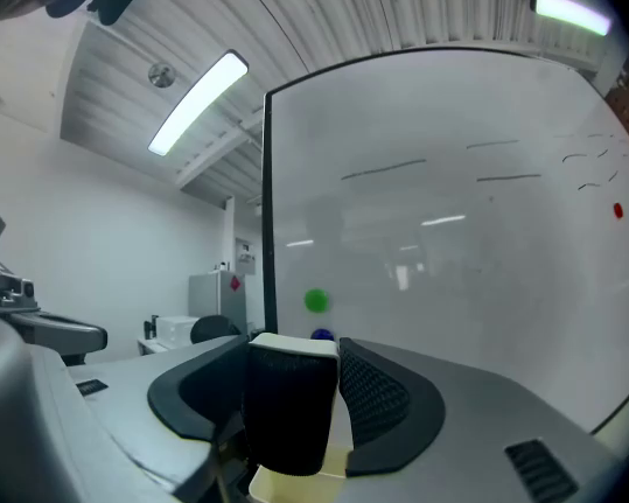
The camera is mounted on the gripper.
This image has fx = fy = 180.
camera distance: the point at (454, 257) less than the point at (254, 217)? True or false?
true

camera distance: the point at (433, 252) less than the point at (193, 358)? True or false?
false

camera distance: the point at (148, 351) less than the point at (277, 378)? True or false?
false

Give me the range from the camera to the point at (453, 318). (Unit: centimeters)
Maybe 17 cm.

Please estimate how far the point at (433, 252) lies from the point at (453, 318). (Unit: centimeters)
It comes to 8 cm.

